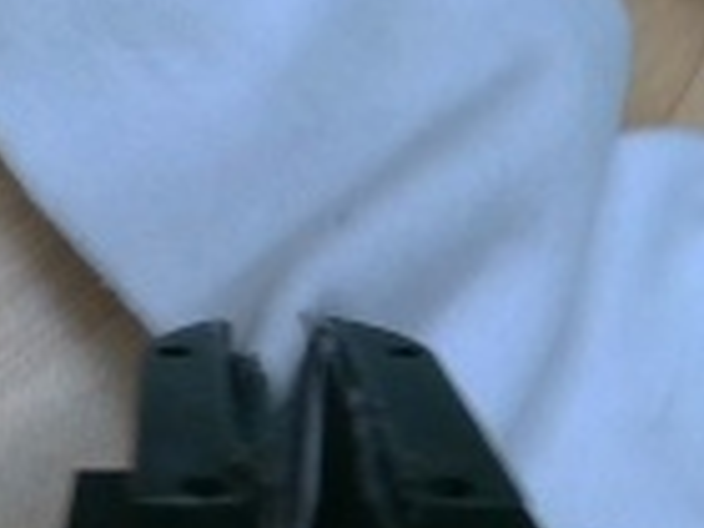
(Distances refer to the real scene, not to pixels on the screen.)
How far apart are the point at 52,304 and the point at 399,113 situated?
0.048m

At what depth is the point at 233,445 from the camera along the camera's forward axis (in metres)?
0.081

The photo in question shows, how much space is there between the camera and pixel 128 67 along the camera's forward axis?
0.122m

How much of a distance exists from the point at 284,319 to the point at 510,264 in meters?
0.024

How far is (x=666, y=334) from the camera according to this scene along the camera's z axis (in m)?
0.129

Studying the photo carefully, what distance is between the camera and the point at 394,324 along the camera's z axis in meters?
0.105

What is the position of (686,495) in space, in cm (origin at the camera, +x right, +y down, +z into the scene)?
(3.4, 2.5, 12.0)

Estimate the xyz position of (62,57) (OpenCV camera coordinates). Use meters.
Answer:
(-0.033, -0.023, 0.122)

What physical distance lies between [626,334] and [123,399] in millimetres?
58

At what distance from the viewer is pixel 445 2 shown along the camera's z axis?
0.131 meters

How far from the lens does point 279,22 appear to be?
0.126 metres

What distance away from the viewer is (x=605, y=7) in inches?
5.54

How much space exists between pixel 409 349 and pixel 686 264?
52 millimetres

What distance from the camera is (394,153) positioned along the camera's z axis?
0.117 metres

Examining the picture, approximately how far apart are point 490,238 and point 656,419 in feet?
0.097

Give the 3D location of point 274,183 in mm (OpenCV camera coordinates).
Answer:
(-9, -8, 114)

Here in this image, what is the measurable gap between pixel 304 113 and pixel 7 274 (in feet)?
0.144

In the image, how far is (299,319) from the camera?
0.103 meters
